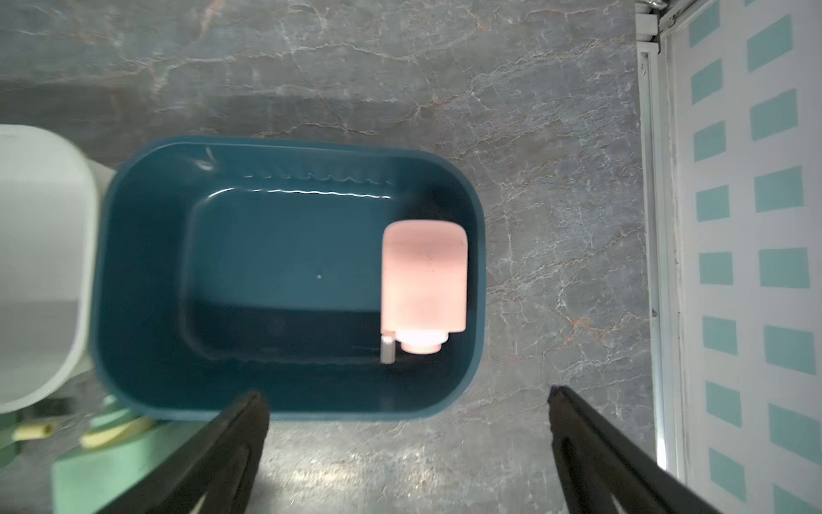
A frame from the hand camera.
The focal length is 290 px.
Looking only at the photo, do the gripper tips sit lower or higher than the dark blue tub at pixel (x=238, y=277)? The gripper tips are lower in the photo.
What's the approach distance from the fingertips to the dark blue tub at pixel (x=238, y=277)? Roughly 5.7in.
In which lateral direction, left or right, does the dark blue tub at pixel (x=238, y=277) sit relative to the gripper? Left, as far as I can tell.
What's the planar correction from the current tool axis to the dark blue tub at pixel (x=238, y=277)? Move the gripper 5.6in left and 1.6in down.
